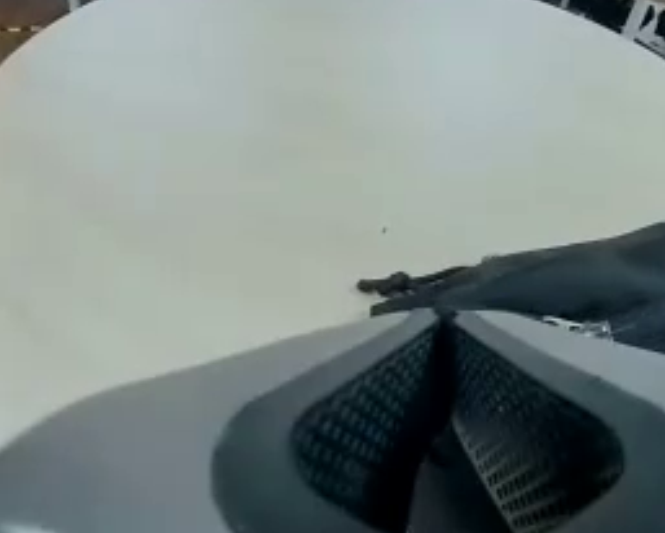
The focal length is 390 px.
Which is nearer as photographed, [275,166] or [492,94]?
[275,166]

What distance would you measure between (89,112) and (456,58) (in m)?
0.399

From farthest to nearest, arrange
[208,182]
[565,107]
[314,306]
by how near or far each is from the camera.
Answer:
[565,107] → [208,182] → [314,306]

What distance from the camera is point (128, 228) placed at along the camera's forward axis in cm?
24.8

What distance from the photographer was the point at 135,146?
0.955 feet

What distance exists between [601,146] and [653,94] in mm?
226

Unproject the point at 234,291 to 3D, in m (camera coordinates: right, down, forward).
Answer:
(-0.054, 0.014, 0.229)

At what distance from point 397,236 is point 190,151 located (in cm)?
16.8

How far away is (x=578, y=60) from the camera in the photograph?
0.440m

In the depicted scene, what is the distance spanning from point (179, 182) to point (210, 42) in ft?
0.736

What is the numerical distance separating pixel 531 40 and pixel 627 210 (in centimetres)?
37.5

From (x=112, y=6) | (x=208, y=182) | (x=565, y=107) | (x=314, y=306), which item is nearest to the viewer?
(x=314, y=306)

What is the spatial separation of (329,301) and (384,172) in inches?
4.49

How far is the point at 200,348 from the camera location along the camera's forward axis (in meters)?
0.210

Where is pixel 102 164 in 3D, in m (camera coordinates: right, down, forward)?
(-0.172, -0.063, 0.278)

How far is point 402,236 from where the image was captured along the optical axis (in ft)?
0.826

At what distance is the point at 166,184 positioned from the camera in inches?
10.67

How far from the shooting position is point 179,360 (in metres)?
0.206

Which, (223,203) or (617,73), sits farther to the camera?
(617,73)

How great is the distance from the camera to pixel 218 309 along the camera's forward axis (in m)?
0.222

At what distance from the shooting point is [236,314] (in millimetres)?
221

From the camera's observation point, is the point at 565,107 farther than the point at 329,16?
No

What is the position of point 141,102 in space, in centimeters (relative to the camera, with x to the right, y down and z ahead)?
(-17.5, -13.1, 32.3)
